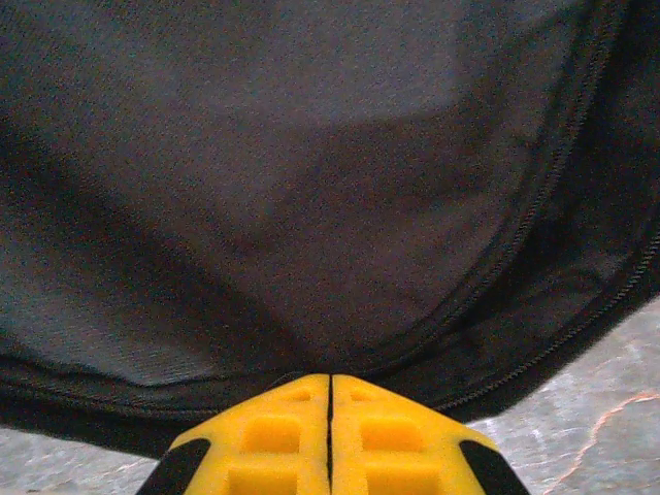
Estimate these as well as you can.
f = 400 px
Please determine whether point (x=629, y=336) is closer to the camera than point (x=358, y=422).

No

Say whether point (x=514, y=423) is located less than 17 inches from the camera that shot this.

Yes

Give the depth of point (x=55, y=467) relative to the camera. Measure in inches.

9.1

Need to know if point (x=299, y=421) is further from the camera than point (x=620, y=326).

No

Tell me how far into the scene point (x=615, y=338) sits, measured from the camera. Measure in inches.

8.1

